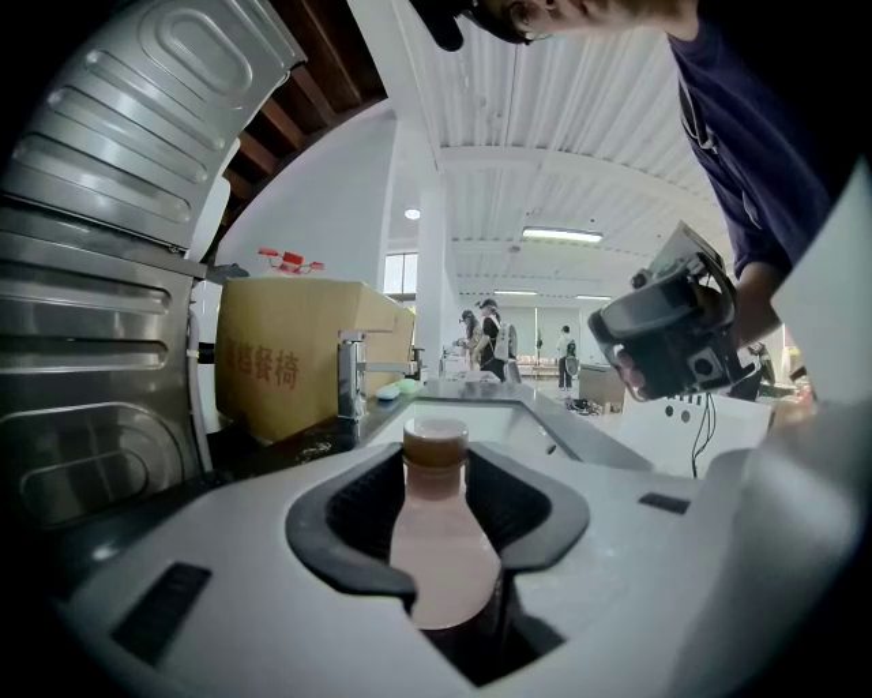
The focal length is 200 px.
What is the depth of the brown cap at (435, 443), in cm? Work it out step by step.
Actual span ≈ 3.2 cm
Endpoints: (403, 443), (466, 443)
Apparent span = 466 - 403 = 63 px
Depth = focal length × actual span / apparent span = 200 × 3.2 / 63 = 10.2 cm
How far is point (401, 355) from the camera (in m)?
0.747
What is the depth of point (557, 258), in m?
3.693
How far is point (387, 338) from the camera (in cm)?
61.2
